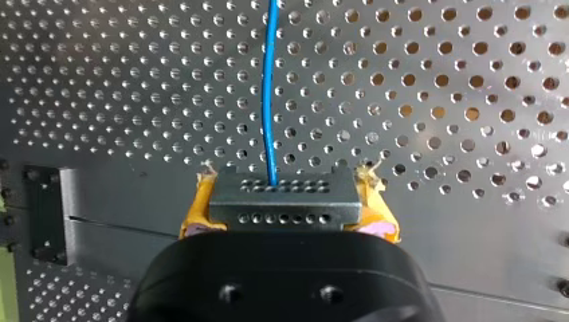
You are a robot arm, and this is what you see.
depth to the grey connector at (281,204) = 10.8 cm
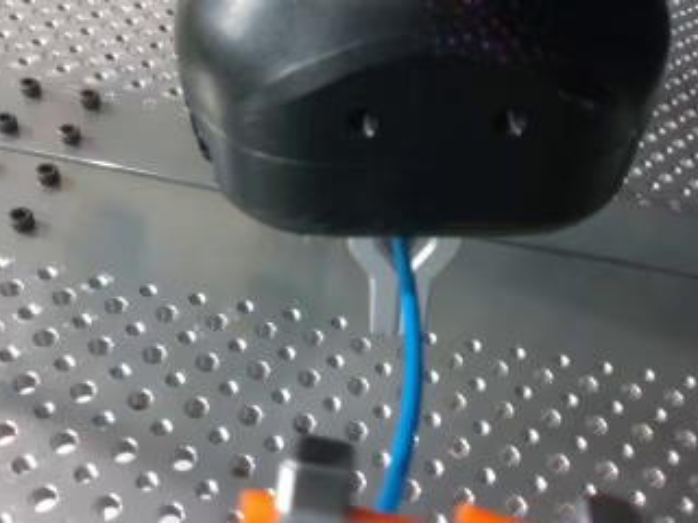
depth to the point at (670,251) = 35.9 cm
